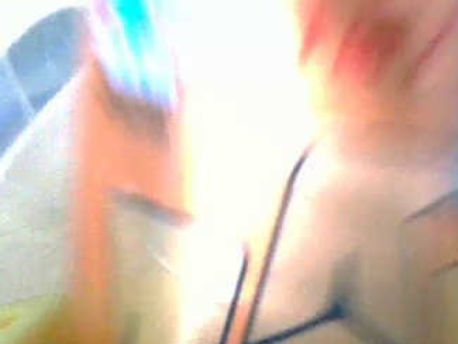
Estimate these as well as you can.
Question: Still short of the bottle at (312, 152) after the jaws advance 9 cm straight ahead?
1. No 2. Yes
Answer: 1

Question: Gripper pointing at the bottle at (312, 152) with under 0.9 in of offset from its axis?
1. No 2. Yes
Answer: 2

